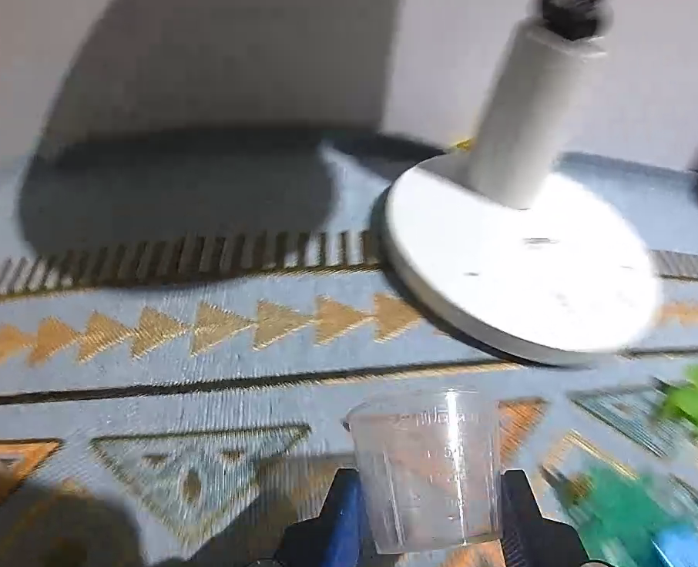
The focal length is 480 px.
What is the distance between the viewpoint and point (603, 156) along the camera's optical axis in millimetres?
318

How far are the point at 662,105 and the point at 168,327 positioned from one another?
0.356 meters

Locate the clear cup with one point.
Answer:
(425, 471)

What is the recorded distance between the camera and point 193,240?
0.759ft

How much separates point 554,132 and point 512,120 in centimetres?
2.2

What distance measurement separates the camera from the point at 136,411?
164 mm

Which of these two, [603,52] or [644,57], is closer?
[603,52]

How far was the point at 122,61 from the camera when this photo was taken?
0.790ft

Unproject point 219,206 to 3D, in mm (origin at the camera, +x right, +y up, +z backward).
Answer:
(-71, 43, -251)

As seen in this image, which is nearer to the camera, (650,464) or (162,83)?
(650,464)

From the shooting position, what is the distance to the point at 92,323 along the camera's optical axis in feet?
0.626

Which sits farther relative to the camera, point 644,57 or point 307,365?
point 644,57

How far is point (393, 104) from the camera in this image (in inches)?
11.32

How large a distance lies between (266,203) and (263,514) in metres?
0.164

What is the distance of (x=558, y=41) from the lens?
0.609 feet

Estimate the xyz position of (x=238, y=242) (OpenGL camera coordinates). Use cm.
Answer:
(-5.5, 2.1, -23.2)

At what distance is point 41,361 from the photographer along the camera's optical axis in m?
0.175

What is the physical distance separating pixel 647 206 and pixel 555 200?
11.6 cm
